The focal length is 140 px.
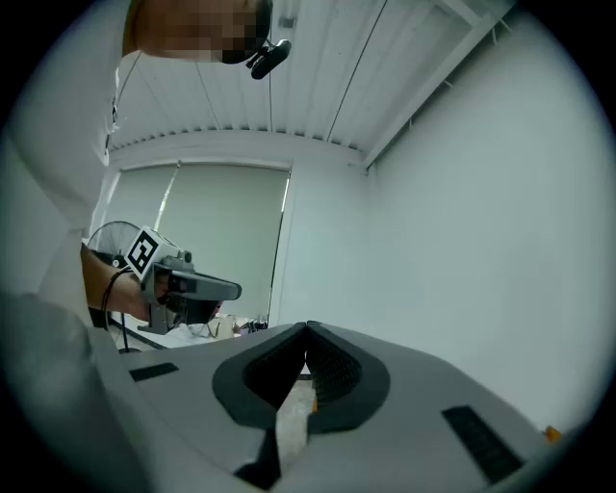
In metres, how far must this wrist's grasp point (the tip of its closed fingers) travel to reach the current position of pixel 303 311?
1.396

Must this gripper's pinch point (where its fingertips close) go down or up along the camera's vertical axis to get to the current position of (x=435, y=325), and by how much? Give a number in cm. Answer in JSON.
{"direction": "down", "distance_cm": 44.4}

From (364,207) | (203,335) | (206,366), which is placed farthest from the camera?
(364,207)

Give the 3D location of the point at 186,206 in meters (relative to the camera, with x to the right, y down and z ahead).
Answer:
(-1.566, -0.524, 1.500)

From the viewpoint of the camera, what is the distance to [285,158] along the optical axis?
66.20 inches

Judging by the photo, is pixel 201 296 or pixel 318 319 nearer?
pixel 201 296

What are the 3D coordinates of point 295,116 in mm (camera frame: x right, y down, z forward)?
(-159, -1627, 1449)

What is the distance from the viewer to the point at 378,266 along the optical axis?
1414mm

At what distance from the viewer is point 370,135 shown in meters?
1.556

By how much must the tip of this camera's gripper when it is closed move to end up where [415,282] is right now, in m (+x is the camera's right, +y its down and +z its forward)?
(0.810, 0.212, 0.829)

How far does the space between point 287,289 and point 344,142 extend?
205.9 centimetres

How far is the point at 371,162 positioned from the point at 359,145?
30.5 cm

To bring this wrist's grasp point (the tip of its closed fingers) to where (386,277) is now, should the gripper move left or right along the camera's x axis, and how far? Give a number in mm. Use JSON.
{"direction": "right", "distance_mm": 745}

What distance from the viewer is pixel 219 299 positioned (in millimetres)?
190

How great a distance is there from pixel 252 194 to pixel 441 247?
191.0 cm

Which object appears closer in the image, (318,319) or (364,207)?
(318,319)

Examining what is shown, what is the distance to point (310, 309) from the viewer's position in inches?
54.65

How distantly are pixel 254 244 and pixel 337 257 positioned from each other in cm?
92.1

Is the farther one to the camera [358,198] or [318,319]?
[358,198]

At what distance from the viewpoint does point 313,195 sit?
64.62 inches

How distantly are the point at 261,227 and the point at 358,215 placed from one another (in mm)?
1155

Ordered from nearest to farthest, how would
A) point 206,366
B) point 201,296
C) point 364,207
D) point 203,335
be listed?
point 206,366 < point 201,296 < point 203,335 < point 364,207

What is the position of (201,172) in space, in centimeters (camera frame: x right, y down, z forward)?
(-147.2, -102.7, 160.4)

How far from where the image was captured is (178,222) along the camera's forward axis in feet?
4.765

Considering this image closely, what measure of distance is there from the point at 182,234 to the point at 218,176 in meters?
0.871

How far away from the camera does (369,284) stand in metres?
1.507

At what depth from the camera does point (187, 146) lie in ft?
4.875
